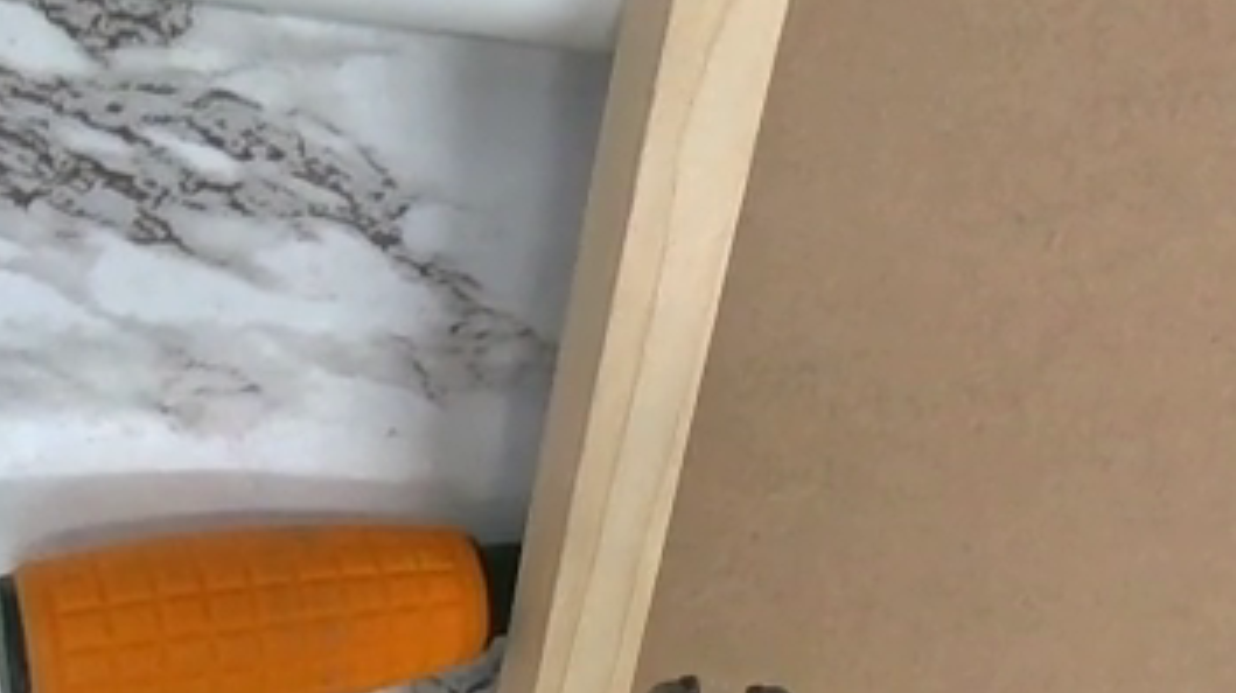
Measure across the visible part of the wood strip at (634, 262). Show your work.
True size ≈ 1.8 cm
Opposite edges: (584, 251), (720, 283)
Apparent size = √((720 - 584)² + (283 - 251)²) = 140 px
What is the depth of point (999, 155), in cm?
20.1
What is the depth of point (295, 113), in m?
0.185
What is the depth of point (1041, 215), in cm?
20.9
